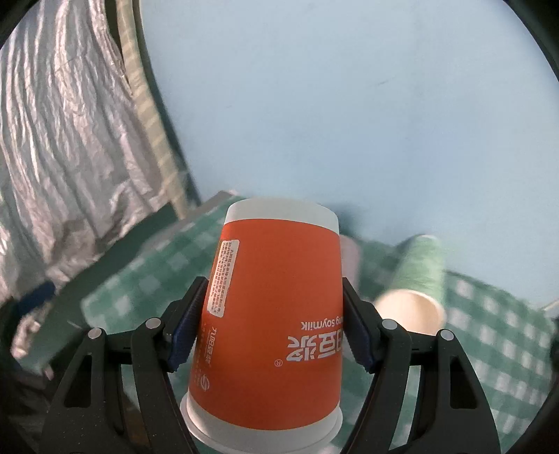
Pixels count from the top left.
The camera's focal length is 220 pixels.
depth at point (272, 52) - 8.9 in
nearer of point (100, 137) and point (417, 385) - point (417, 385)
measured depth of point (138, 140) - 17.0 in
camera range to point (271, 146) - 13.4 in
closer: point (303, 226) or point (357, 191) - point (303, 226)
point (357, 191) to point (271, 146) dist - 6.1 in
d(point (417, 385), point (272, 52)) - 18.2 in
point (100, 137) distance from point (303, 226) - 21.0 in
